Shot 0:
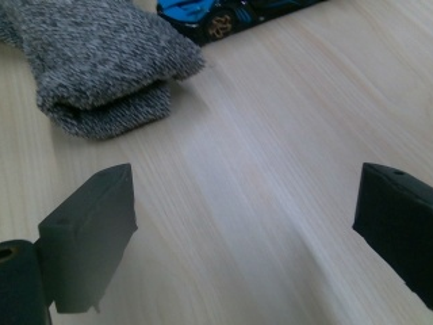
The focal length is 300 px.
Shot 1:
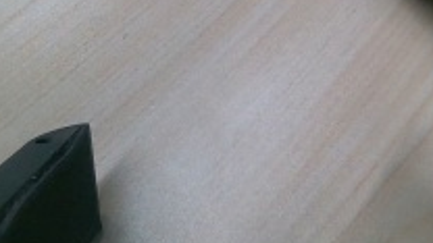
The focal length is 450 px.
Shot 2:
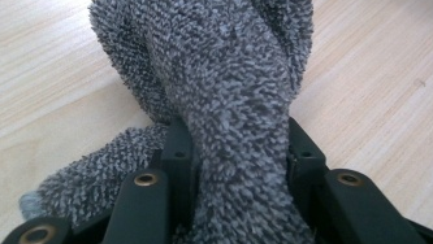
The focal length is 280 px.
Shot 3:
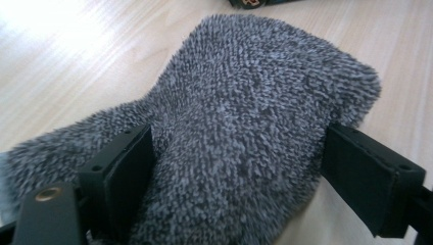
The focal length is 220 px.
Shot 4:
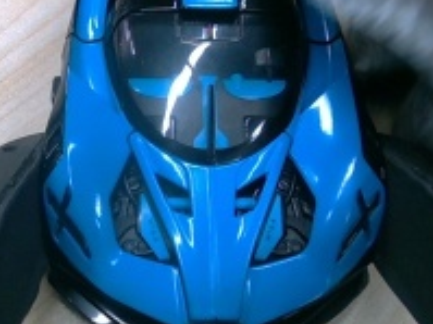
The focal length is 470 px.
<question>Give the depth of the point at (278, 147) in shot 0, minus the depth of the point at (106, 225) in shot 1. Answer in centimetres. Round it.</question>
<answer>6 cm</answer>
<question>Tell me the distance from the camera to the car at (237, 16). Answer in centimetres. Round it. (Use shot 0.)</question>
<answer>20 cm</answer>
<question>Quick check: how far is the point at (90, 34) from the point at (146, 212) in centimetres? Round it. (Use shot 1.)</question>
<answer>6 cm</answer>
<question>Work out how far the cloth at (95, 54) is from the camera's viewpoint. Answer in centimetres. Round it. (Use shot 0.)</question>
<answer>15 cm</answer>
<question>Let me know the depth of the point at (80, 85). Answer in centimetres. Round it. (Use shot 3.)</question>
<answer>14 cm</answer>
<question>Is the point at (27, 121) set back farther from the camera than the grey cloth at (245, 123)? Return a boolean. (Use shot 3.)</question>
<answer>true</answer>
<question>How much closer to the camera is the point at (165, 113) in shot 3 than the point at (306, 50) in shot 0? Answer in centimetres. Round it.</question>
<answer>9 cm</answer>
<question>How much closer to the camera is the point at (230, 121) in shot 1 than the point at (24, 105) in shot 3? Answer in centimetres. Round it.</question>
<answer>2 cm</answer>
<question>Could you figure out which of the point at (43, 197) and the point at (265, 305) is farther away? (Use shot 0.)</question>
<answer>the point at (43, 197)</answer>
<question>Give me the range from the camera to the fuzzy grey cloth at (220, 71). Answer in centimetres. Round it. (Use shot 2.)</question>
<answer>8 cm</answer>
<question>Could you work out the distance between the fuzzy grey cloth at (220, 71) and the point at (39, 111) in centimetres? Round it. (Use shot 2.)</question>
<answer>10 cm</answer>
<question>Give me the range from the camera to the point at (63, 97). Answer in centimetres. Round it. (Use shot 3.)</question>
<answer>14 cm</answer>
